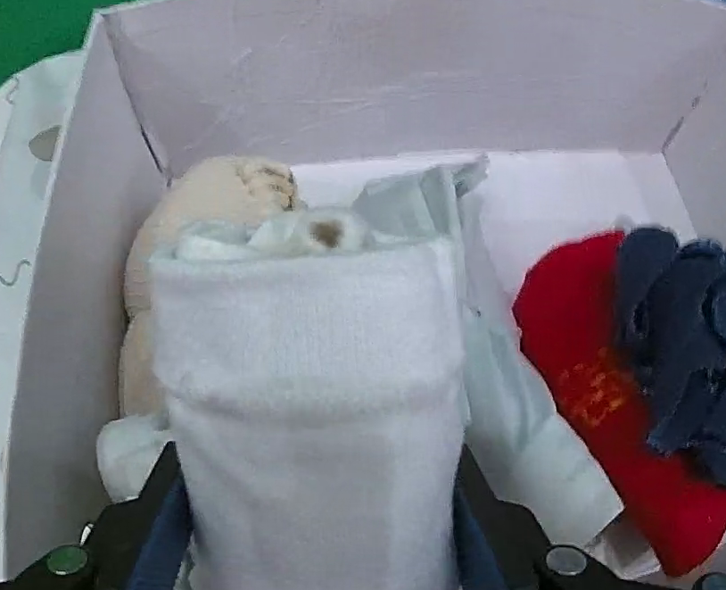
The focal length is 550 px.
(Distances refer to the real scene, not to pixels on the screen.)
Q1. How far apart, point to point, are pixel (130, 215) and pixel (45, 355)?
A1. 9.2 centimetres

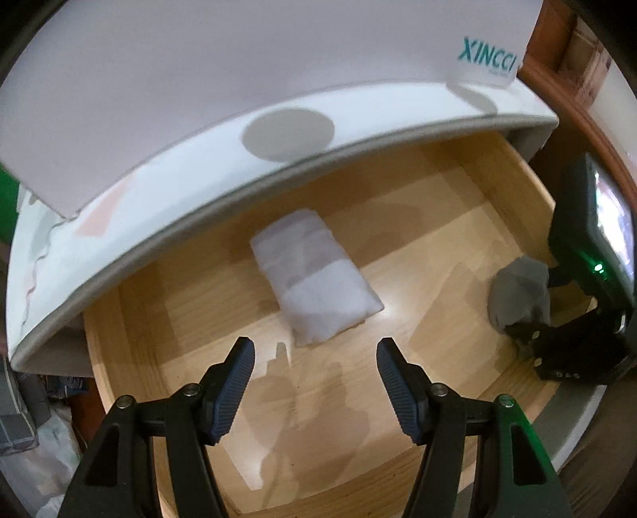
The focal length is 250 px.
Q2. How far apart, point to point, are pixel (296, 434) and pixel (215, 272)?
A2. 15.0 centimetres

